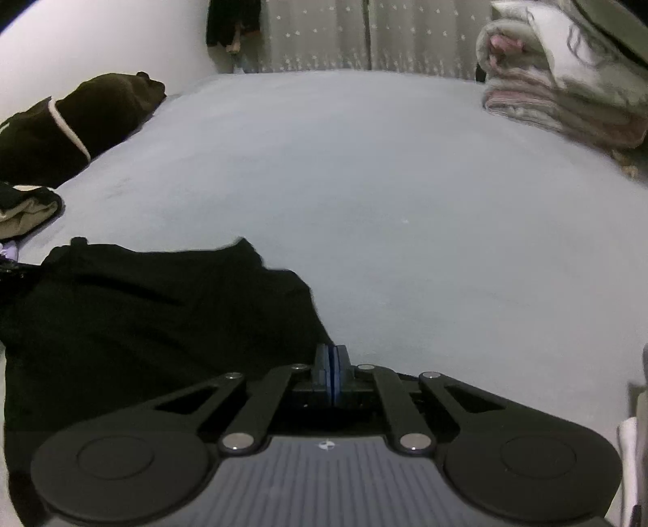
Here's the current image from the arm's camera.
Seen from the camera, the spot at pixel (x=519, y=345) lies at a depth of 15 centimeters.
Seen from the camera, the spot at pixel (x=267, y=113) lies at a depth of 56 centimeters.
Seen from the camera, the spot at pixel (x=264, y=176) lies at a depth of 33 centimeters.
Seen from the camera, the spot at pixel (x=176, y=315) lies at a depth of 17 centimeters.
